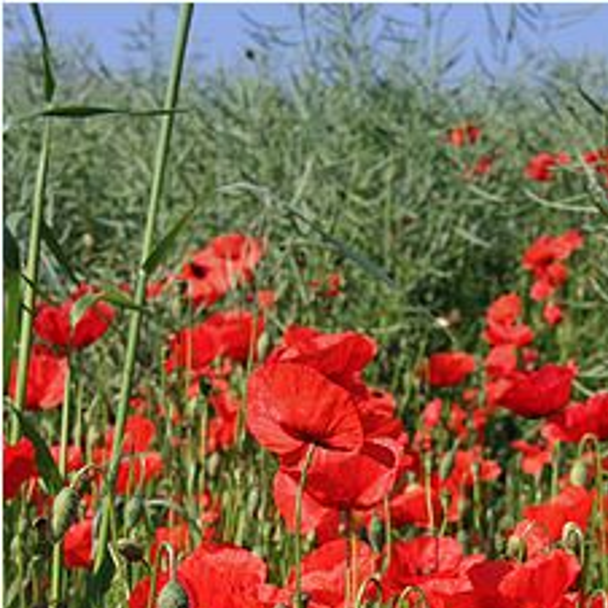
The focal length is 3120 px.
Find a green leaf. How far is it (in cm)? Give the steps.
Pixel: (168, 240)
Opposite edges: (143, 270), (197, 203)
Apparent span = √((197 - 143)² + (270 - 203)²) = 86 px
Real span ≈ 4.3 cm
Distance = focal length × real span / apparent span = 3120 × 4.3 / 86 = 156.0 cm
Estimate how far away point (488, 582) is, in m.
1.469
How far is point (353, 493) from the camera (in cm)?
159.4
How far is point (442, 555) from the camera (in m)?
1.649
